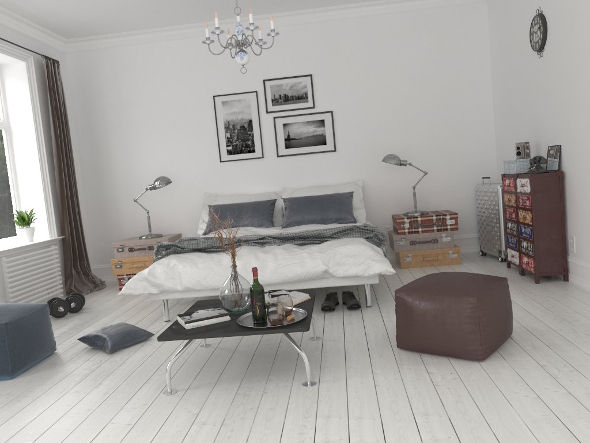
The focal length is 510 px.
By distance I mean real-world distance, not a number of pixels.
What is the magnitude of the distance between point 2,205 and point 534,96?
18.0 feet

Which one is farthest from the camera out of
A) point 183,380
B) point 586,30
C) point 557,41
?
point 557,41

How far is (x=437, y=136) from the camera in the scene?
239 inches

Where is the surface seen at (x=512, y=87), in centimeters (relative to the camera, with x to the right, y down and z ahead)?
(226, -139, 531)

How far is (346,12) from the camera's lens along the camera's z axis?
600cm

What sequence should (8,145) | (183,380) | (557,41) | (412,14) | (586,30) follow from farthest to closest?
(412,14) → (8,145) → (557,41) → (586,30) → (183,380)

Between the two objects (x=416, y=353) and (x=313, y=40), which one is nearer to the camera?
(x=416, y=353)

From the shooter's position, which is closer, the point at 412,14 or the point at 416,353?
the point at 416,353

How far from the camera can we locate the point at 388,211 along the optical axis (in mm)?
6202

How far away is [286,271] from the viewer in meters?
3.95

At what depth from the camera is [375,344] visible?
3222 millimetres

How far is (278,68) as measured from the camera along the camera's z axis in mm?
6153

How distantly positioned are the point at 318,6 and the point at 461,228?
10.2 ft

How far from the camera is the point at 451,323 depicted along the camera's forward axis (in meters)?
2.79

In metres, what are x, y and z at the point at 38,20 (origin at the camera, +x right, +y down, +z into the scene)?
(-2.76, -2.16, 5.50)

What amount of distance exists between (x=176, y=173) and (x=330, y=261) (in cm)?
311

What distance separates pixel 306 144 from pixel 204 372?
3730 millimetres

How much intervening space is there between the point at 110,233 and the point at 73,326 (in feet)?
7.46

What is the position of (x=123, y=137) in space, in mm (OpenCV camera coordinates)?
(-2141, -1047, 6382)

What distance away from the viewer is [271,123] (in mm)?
6219

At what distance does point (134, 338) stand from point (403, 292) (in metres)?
1.97

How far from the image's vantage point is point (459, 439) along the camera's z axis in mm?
2022
